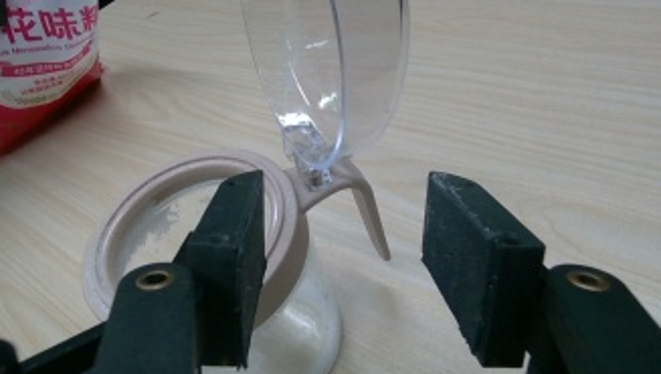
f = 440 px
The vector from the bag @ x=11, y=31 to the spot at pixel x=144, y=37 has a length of 191 millimeters.
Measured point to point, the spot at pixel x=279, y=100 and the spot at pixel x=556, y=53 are 257 millimeters apart.
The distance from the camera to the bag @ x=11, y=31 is 302 millimeters.
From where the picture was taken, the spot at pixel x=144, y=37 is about 483 millimeters away.
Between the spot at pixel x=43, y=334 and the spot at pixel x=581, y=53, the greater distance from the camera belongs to the spot at pixel x=581, y=53.
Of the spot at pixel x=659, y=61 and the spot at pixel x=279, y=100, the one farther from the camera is the spot at pixel x=659, y=61.
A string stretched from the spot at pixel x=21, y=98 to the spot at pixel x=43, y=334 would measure 202 millimeters.
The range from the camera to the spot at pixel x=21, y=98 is 339 millimeters.
